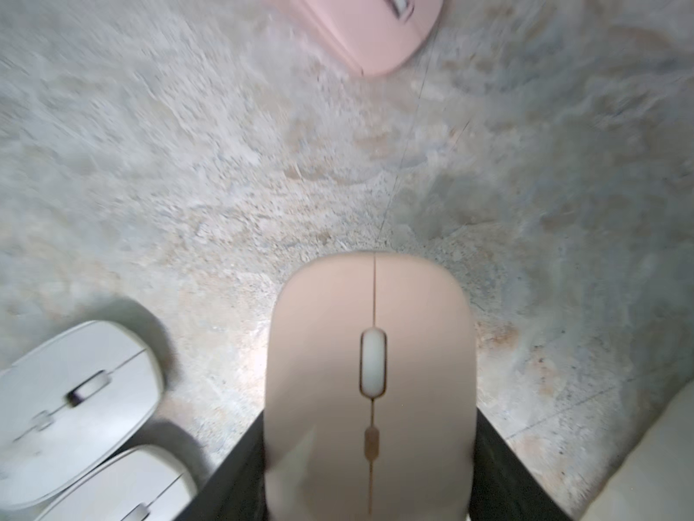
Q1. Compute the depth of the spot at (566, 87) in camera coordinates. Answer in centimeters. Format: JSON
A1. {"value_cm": 13.6}

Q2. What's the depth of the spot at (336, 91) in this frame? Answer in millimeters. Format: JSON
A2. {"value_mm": 142}

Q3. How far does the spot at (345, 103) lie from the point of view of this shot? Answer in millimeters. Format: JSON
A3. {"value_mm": 142}

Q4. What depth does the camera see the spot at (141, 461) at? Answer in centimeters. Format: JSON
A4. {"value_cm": 15.0}

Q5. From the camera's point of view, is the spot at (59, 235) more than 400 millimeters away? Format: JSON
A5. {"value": false}

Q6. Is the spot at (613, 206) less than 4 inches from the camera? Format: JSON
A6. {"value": false}

